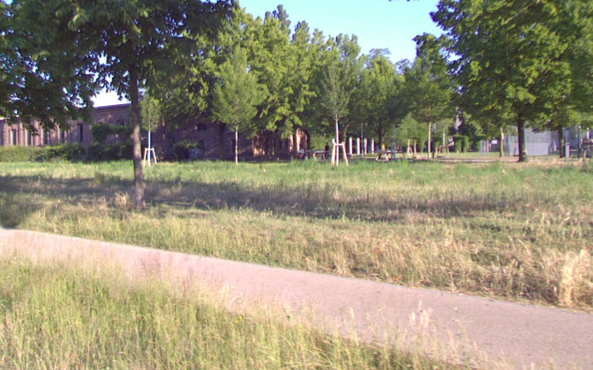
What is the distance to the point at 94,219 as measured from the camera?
856cm

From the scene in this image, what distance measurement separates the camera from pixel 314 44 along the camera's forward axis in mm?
37126

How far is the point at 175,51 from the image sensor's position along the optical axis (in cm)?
1091

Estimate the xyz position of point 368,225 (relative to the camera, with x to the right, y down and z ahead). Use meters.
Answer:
(0.90, 0.50, 7.49)

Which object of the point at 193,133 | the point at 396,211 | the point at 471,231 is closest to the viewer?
the point at 471,231

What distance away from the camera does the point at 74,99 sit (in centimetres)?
1749

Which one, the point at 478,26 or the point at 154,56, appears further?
the point at 478,26

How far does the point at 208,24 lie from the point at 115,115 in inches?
2378

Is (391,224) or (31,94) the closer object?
(391,224)

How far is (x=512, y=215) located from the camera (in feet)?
26.2

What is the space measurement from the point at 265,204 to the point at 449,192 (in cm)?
445

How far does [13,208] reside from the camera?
10505 mm

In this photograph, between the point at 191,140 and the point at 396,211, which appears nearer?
the point at 396,211

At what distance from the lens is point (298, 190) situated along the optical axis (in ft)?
41.2

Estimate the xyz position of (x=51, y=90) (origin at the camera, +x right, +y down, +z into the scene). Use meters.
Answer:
(-7.54, -2.81, 16.14)

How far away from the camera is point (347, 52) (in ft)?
147

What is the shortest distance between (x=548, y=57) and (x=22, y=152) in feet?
170

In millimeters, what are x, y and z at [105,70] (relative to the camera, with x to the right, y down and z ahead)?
(-4167, -2434, 11653)

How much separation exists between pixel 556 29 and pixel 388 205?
67.5 feet

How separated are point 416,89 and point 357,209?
107ft

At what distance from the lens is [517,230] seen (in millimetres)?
6748

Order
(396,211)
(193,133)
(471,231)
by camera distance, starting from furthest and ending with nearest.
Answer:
(193,133), (396,211), (471,231)

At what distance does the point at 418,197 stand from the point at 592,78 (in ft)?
51.2
